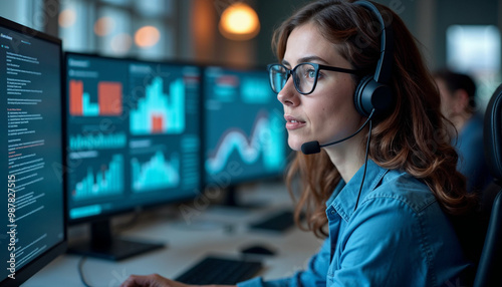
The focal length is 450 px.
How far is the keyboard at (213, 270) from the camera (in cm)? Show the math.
Endpoints: (186, 270), (260, 269)
True size ≈ 20.4 cm
Size in pixels = √((260 − 186)² + (270 − 269)²) = 74 px
Distance = focal length × true size ÷ size in pixels = 450 × 20.4 ÷ 74 = 124.1 cm
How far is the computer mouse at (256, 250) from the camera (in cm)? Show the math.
Endpoints: (240, 249), (276, 252)
True size ≈ 11.2 cm
Size in pixels = √((276 − 240)² + (252 − 249)²) = 36 px
Distance = focal length × true size ÷ size in pixels = 450 × 11.2 ÷ 36 = 140.0 cm
